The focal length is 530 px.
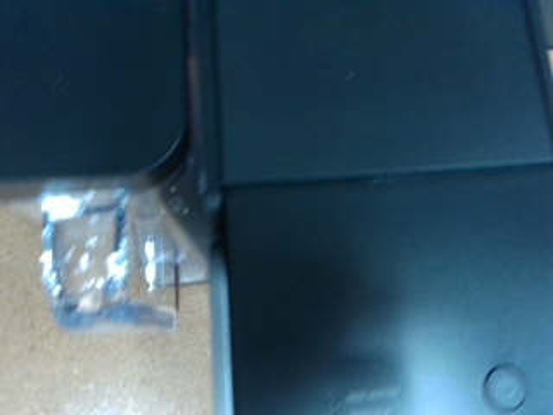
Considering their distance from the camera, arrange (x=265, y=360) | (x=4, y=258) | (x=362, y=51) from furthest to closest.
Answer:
(x=4, y=258) → (x=362, y=51) → (x=265, y=360)

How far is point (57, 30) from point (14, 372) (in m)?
0.351

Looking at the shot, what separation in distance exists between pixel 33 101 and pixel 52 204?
35 millimetres

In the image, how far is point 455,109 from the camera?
0.174 metres

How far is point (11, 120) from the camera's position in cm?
16.2

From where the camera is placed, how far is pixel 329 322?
153 mm

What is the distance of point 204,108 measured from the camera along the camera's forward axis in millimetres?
168

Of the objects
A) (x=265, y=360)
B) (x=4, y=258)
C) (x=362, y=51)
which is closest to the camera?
(x=265, y=360)

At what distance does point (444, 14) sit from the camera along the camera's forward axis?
0.183 meters

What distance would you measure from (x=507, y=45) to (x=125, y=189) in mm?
136

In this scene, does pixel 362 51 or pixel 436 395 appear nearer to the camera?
pixel 436 395

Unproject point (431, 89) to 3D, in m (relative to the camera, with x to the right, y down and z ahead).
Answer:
(0.048, -0.039, 0.175)

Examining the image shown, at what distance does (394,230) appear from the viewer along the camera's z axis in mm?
162

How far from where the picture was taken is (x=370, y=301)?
15.6 cm

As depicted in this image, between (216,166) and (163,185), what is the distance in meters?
0.026

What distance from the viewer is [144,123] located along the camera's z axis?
0.541 ft

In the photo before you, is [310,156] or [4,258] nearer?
[310,156]

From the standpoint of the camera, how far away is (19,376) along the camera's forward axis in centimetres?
42.8

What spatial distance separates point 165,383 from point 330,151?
0.333 meters

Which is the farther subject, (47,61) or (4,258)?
(4,258)

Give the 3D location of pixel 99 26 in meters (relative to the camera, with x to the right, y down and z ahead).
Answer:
(-0.060, -0.058, 0.172)

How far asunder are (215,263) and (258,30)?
78 millimetres

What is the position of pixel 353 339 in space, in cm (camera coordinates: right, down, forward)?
(2.0, 3.8, 15.3)
